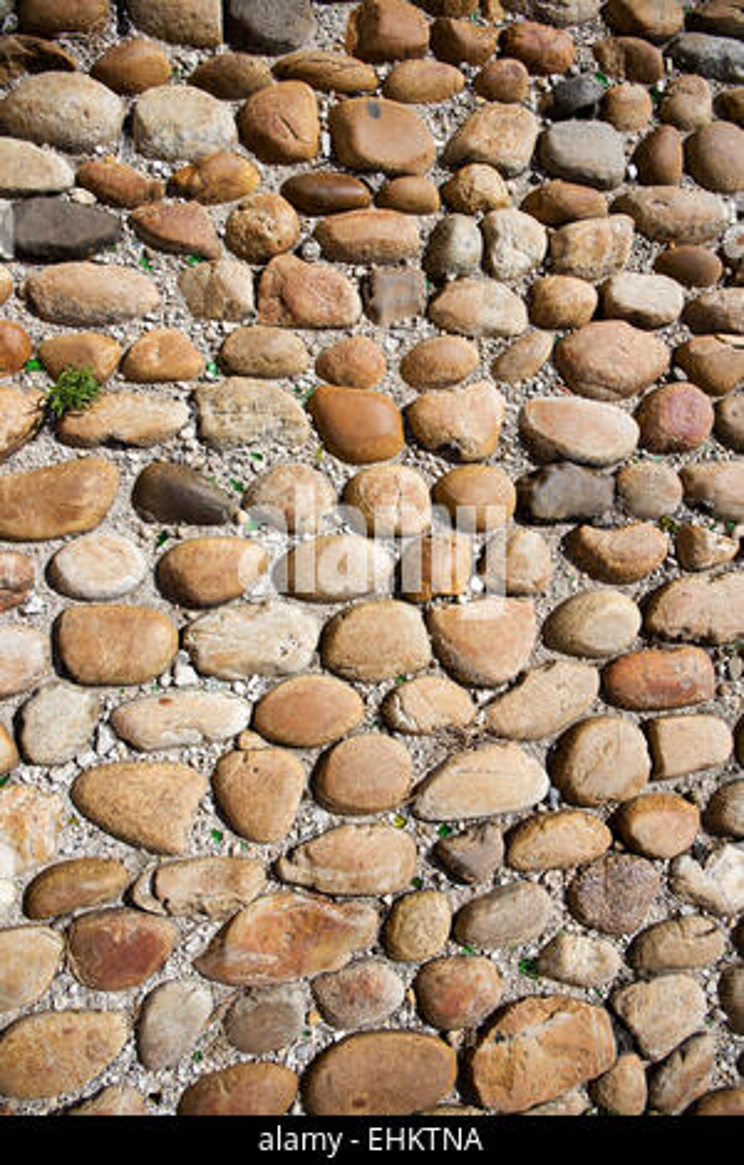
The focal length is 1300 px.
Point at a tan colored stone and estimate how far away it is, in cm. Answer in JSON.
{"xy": [286, 940], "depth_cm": 125.2}
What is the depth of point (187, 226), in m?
1.37
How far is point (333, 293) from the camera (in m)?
1.39
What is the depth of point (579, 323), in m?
1.44
